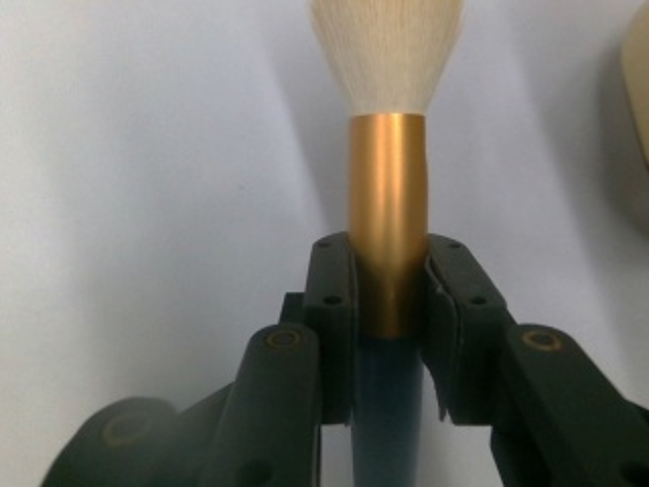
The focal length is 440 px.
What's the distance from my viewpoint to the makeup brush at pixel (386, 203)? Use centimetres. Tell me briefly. About 8.2 centimeters.
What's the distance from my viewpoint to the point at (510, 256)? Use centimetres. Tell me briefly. Its depth is about 13.0 centimeters.
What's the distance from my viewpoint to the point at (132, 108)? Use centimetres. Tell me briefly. 13.1 centimeters from the camera.
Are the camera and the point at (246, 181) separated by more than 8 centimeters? Yes.
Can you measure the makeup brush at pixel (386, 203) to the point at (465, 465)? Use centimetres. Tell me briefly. It's about 9.2 centimeters.
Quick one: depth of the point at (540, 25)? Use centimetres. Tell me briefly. 13.1 centimeters or so.
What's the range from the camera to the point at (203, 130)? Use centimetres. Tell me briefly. I'd say 13.1 centimeters.
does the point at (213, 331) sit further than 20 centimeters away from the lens No.
